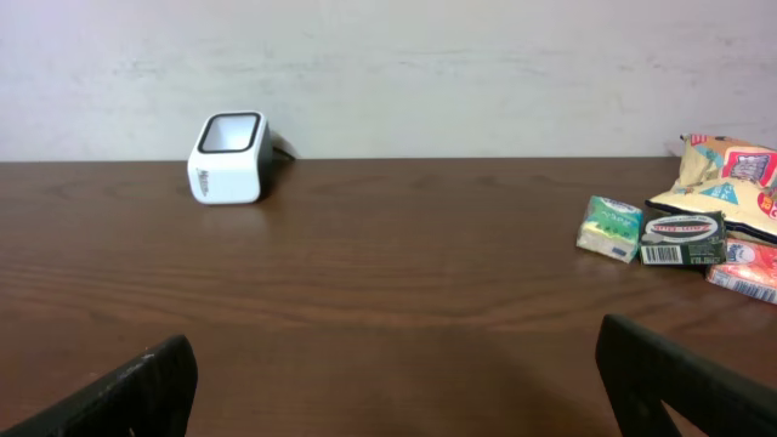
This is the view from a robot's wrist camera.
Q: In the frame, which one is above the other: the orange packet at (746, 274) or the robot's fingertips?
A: the orange packet at (746, 274)
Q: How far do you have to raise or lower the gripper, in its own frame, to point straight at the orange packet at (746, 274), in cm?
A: 11.1cm down
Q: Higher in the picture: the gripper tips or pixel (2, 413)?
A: the gripper tips
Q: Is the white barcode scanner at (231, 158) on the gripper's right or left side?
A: left
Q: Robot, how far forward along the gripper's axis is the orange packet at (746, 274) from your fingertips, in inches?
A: approx. 8.3in
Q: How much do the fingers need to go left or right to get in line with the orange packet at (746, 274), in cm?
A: 30.5cm to the right
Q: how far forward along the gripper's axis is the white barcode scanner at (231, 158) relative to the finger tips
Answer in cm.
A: approx. 39.4cm
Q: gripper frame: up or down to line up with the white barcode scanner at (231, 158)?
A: down
